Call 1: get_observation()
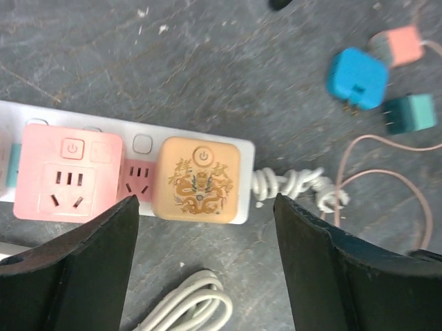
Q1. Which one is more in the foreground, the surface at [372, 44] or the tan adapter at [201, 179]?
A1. tan adapter at [201, 179]

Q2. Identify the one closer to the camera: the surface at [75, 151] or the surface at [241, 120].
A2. surface at [75, 151]

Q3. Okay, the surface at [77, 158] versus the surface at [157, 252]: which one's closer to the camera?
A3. surface at [77, 158]

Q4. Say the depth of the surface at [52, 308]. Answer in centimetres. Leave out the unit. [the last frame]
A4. 6.5

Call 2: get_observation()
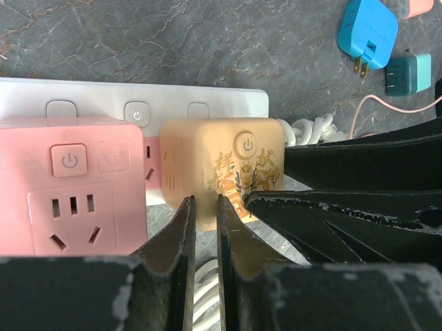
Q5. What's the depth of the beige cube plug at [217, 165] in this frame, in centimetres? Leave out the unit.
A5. 14.6

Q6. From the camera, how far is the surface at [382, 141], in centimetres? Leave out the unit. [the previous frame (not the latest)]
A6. 36.1

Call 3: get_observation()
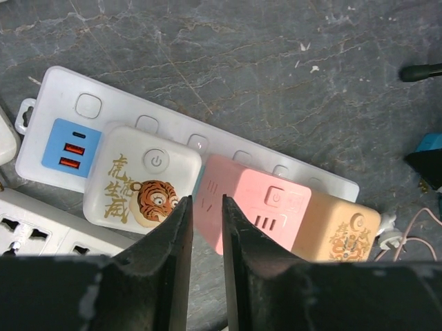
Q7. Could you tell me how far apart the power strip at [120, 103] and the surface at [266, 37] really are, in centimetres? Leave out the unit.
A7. 15.4

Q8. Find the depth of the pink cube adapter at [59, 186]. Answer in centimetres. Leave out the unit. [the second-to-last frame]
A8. 11.2

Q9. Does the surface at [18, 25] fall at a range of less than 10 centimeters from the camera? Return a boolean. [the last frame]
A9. False

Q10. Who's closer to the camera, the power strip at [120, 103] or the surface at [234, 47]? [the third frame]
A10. power strip at [120, 103]

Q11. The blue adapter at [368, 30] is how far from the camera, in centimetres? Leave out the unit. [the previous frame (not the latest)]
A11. 29.3

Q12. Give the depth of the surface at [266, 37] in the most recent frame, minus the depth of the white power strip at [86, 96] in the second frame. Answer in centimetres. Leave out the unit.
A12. 11.3

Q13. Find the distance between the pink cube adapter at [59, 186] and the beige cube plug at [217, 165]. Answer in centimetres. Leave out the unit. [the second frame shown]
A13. 7.0

